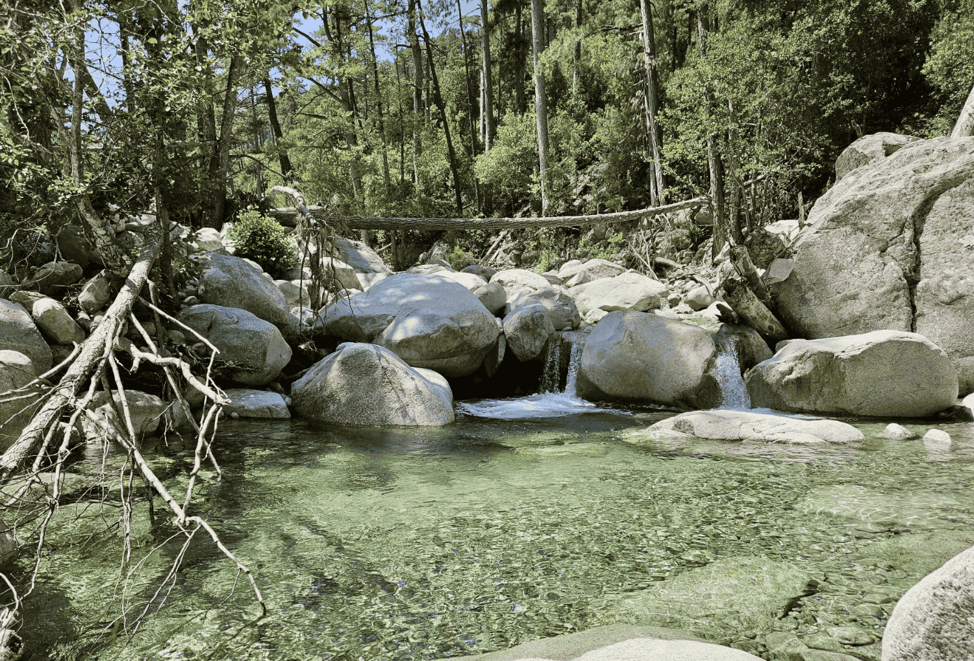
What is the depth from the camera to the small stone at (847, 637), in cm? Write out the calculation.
Opposite edges: (829, 635), (870, 635)
Physical span across the view ≈ 18.6 cm
Apparent span = 870 - 829 = 41 px
Focal length ≈ 590 px
Distance from the camera = focal length * physical span / apparent span = 590 * 18.6 / 41 = 267.7 cm
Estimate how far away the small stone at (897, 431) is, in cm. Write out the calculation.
Opposite edges: (883, 431), (915, 435)
Physical span across the view ≈ 33.6 cm
Apparent span = sqrt((915 - 883)^2 + (435 - 431)^2) = 32 px
Distance from the camera = focal length * physical span / apparent span = 590 * 33.6 / 32 = 619.5 cm
